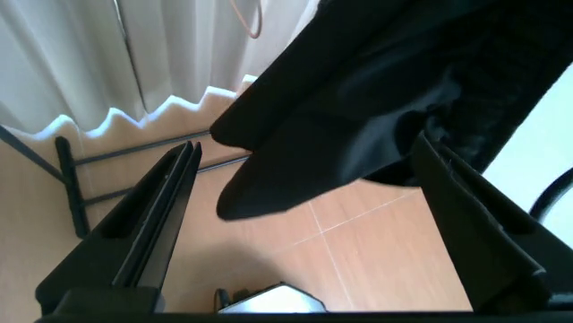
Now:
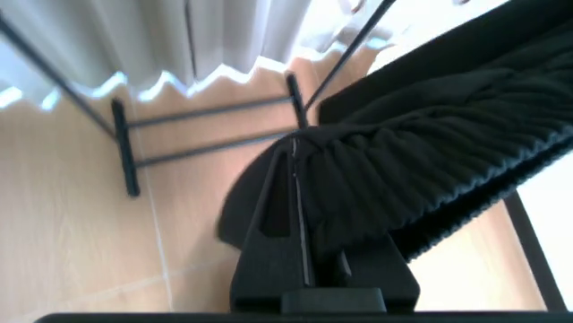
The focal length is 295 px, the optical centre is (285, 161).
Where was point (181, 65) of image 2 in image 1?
[129, 102]
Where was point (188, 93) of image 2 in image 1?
[140, 125]
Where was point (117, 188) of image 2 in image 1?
[65, 229]
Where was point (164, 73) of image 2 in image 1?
[112, 110]
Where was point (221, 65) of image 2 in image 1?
[171, 96]
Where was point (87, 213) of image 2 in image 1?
[30, 260]
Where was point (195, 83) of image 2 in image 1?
[146, 115]
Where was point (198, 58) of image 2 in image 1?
[146, 94]
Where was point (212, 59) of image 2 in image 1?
[160, 93]
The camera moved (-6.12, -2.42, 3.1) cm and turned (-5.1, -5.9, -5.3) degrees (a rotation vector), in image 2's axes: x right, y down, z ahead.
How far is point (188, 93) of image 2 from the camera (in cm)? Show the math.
Same point in image 1: (140, 125)
Lens distortion: small
Without the rotation = (140, 125) rotated by (5.1, 5.9, 5.3) degrees = (179, 89)
Parallax in x = 179 - 188 = -9 px, too small to triangulate
Estimated depth ~ 129.5 cm
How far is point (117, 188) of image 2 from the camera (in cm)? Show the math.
Same point in image 1: (65, 229)
Lens distortion: small
Without the rotation = (65, 229) rotated by (5.1, 5.9, 5.3) degrees = (108, 181)
Parallax in x = 108 - 117 = -9 px, too small to triangulate
Estimated depth ~ 114.2 cm
